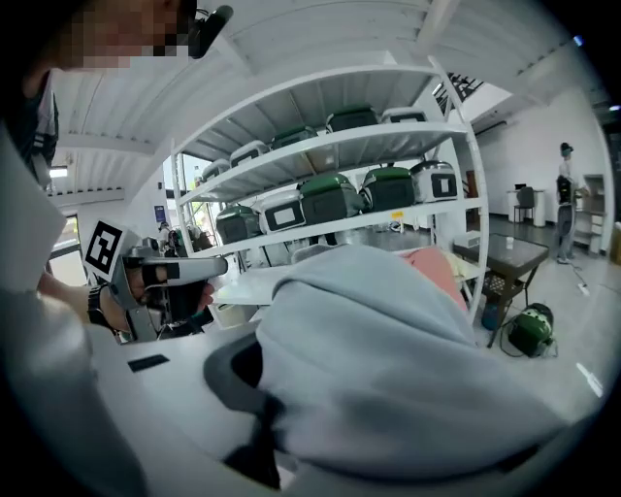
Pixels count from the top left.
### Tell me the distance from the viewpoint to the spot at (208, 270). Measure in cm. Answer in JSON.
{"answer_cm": 17.1}

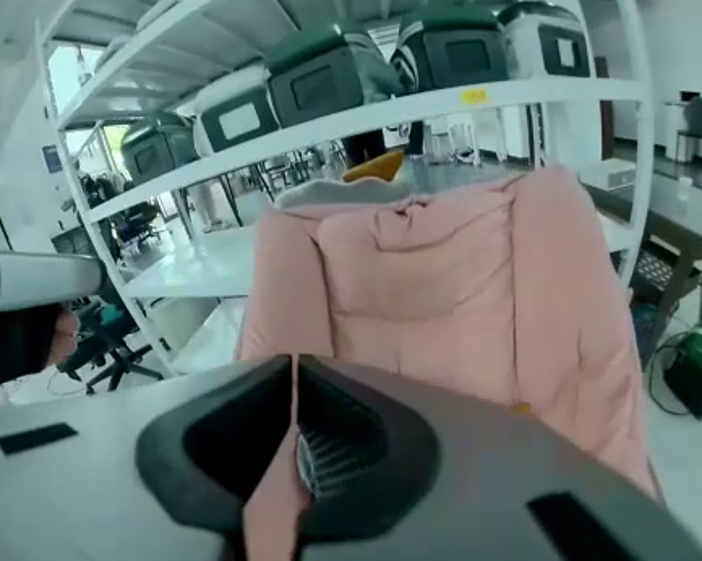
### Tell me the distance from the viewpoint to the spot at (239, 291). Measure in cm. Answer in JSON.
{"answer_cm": 69.6}

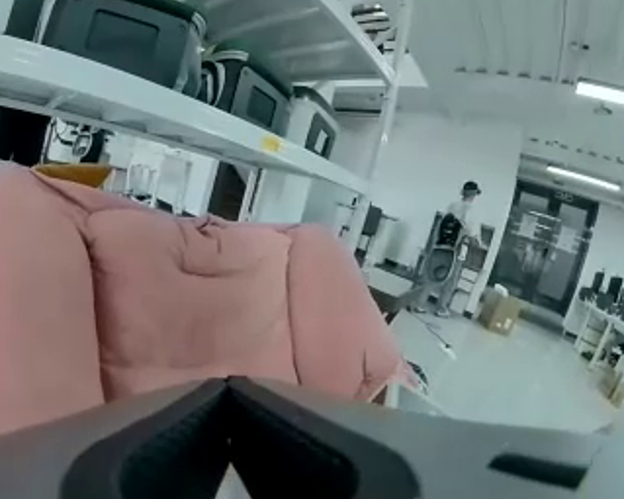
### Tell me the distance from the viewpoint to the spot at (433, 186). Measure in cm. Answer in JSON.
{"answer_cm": 448.2}

